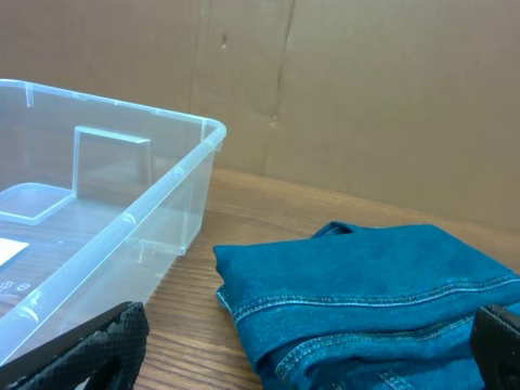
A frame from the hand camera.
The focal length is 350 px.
In this picture, the denim at (351, 301) is left of the gripper or right?
Answer:
Right!
How far forward, along the gripper's axis, is the denim at (351, 301) from the tips of the jaws?
Answer:
That'd be 0.158 m.
